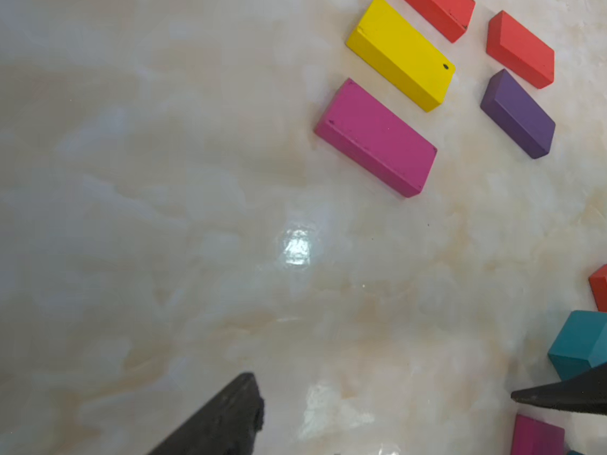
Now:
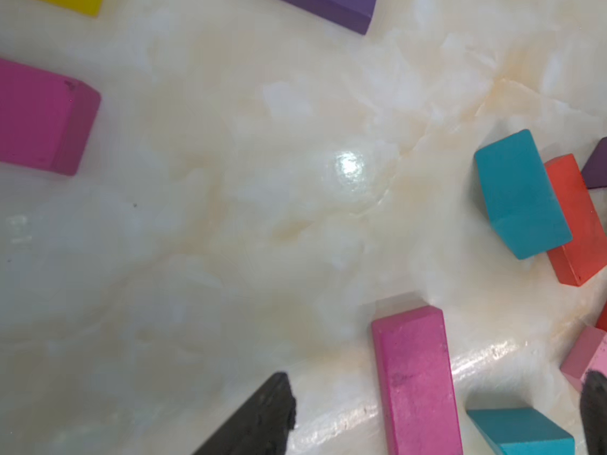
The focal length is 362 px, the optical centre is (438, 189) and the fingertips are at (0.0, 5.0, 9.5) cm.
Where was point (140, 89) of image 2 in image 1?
[439, 158]
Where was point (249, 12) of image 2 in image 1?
[486, 130]
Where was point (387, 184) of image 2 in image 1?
[536, 252]
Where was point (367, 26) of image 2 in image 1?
[540, 156]
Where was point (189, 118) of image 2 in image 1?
[456, 181]
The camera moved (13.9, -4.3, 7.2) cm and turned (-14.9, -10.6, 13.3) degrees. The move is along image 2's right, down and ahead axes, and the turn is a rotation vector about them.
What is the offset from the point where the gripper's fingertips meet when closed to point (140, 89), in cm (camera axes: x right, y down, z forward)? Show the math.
Match in image 1: (439, 158)
Lens distortion: small
Corrected for the turn = (439, 158) rotated by (14.9, 10.6, -13.3) degrees = (489, 50)
Disparity in x = 489 - 140 = 349 px
Pixels from centre = 489 - 438 = 51 px
Depth = (focal length * move right - pixels from centre * move ahead) / disparity = (362 * 13.9 - 51 * 7.2) / 349 = (5031.8 - 367.2) / 349 = 4664.6 / 349 = 13.4 cm
Right of the camera ≈ -11.1 cm
Down from the camera ≈ -3.5 cm
Offset = (right, down, depth) - fingertips = (-11.1, -3.5, 13.4) - (0.0, 5.0, 9.5) = (-11.1, -8.5, 3.9) cm
Between the fingers? no
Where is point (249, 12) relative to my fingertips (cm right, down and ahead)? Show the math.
Match in image 1: (486, 130)
Lens distortion: small
Corrected for the turn = (486, 130) rotated by (14.9, 10.6, -13.3) degrees = (535, 3)
Disparity in x = 535 - 249 = 286 px
Pixels from centre = 535 - 438 = 97 px
Depth = (focal length * move right - pixels from centre * move ahead) / disparity = (362 * 13.9 - 97 * 7.2) / 286 = (5031.8 - 698.4) / 286 = 4333.4 / 286 = 15.2 cm
Right of the camera ≈ -8.0 cm
Down from the camera ≈ -6.9 cm
Offset = (right, down, depth) - fingertips = (-8.0, -6.9, 15.2) - (0.0, 5.0, 9.5) = (-8.0, -11.9, 5.7) cm
Between the fingers? no
